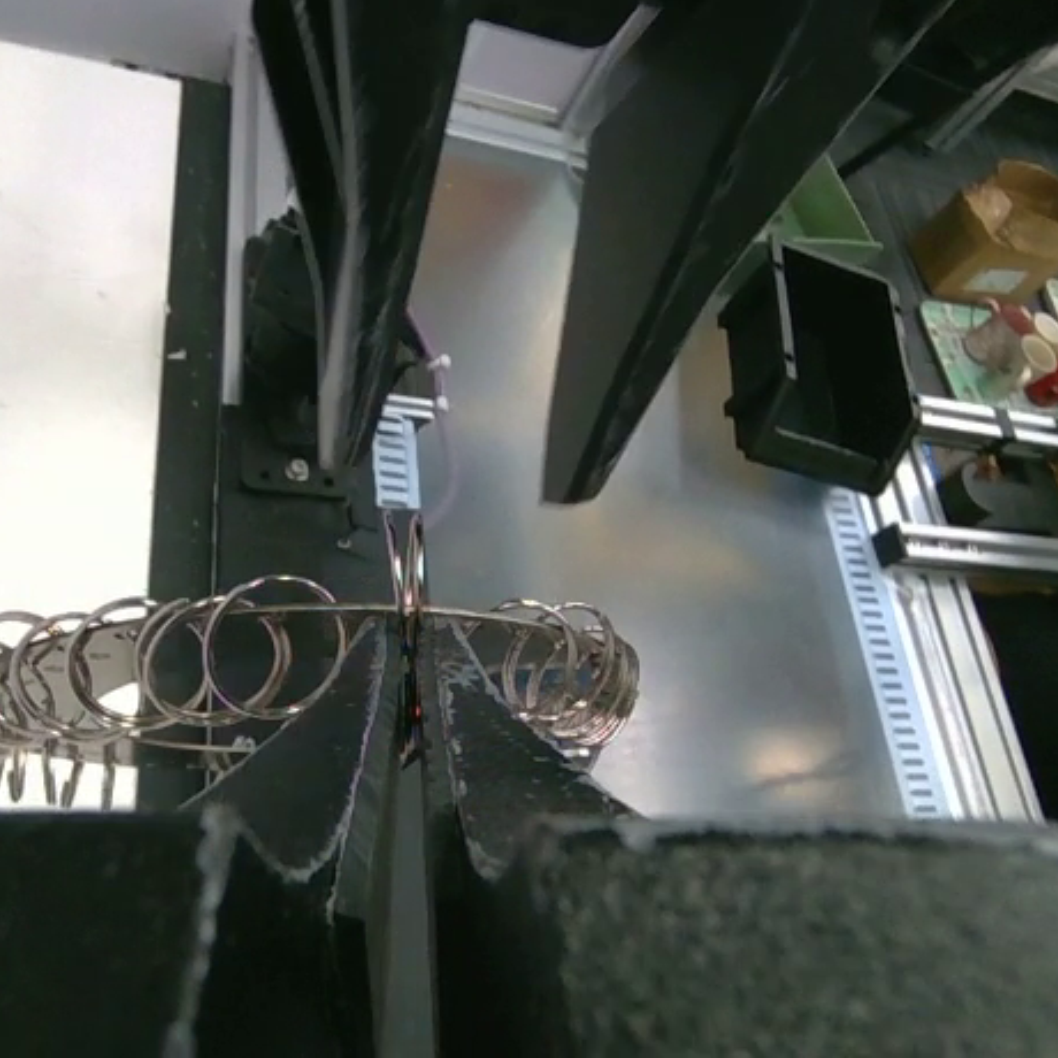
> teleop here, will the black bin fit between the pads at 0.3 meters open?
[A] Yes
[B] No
[A] Yes
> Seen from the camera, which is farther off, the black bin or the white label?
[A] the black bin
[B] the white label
[B] the white label
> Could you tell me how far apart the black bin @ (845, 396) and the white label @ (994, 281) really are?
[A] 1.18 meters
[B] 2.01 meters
[B] 2.01 meters
